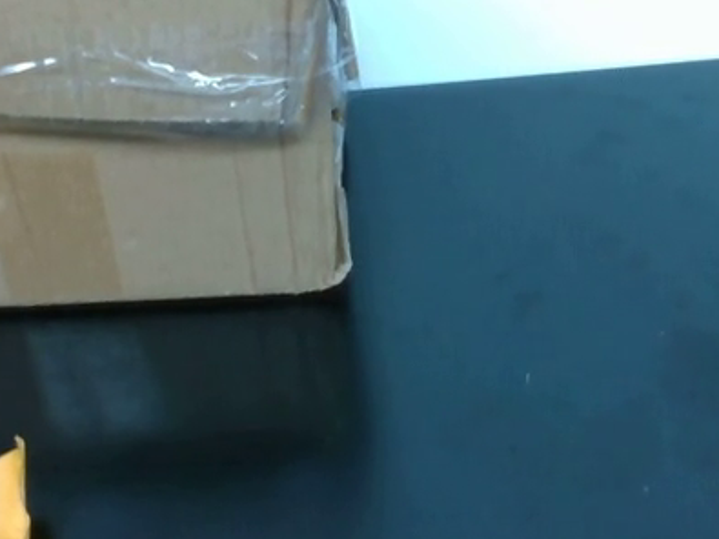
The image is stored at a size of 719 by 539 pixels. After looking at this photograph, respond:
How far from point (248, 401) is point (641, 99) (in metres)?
0.32

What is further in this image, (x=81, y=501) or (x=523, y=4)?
(x=523, y=4)

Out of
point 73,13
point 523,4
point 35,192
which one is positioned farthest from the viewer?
point 523,4

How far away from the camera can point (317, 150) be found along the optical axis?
0.46 m

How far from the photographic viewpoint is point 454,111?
64.7 cm

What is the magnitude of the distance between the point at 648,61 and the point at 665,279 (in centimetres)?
22.3

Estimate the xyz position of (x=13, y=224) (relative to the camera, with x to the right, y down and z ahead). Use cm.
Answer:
(-15.1, -1.9, 48.5)

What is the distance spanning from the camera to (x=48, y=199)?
0.48m

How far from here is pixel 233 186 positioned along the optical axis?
47.3 cm

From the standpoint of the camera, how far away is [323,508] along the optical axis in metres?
0.42

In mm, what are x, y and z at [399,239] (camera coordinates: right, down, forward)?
(20, -15, 553)

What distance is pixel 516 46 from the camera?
685 millimetres

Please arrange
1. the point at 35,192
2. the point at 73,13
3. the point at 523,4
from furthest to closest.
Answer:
the point at 523,4 > the point at 35,192 > the point at 73,13

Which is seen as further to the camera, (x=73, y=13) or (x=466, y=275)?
(x=466, y=275)

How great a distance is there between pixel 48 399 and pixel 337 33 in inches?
7.69

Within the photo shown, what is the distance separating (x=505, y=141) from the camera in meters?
0.62

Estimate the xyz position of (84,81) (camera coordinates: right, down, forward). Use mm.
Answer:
(-105, -72, 432)

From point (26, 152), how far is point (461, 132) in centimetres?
26.1

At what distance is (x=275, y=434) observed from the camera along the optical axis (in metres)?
0.45

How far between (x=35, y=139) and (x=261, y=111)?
0.309ft

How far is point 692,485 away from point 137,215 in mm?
256

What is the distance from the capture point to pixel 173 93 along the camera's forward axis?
43.5 centimetres
